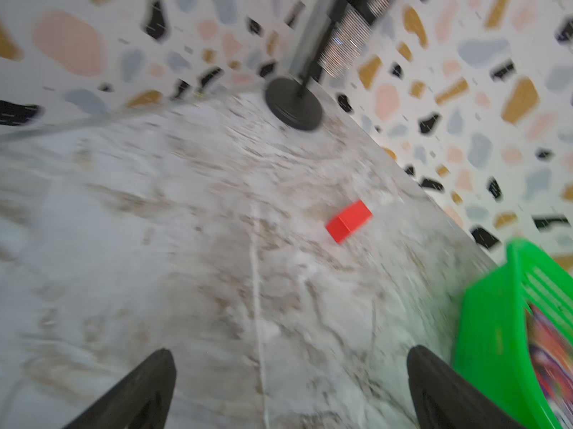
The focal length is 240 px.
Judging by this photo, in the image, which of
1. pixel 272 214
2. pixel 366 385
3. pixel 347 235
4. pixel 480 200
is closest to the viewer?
pixel 366 385

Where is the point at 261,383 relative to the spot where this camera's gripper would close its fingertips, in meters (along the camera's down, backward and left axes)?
(0.072, -0.094, 0.021)

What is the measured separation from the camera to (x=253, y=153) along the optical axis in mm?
323

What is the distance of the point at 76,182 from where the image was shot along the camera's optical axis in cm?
20.7

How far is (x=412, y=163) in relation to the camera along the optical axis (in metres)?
0.501

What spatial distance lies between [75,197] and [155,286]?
0.096 metres

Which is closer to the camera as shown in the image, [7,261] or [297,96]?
[7,261]

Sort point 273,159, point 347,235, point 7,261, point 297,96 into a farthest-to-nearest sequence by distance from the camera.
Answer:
point 297,96
point 273,159
point 347,235
point 7,261

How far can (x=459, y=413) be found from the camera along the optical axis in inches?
2.50

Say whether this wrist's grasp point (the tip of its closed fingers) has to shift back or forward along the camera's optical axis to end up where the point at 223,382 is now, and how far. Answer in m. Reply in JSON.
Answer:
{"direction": "forward", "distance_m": 0.083}

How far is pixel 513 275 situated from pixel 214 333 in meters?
0.310

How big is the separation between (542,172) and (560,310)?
8.18 inches

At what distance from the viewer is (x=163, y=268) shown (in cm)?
20.1

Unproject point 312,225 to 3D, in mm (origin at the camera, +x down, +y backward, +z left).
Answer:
(14, -302, -33)

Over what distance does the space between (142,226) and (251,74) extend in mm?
362

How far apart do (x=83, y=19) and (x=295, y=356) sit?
364mm

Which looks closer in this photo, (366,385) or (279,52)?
(366,385)

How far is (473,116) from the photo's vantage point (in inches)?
16.39

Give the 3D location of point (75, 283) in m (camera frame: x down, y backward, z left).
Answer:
(0.046, -0.171, 0.148)

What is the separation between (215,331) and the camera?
193 mm

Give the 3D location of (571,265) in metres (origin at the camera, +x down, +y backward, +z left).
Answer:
(0.086, -0.424, -0.515)

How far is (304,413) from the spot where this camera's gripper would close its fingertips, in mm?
136

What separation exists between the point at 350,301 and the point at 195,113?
28.7cm

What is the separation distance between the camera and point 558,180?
389 mm

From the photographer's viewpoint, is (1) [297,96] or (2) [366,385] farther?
(1) [297,96]

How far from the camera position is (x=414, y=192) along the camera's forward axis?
462mm

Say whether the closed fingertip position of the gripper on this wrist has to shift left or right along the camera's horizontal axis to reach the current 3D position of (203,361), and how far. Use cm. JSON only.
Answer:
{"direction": "left", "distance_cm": 6.4}
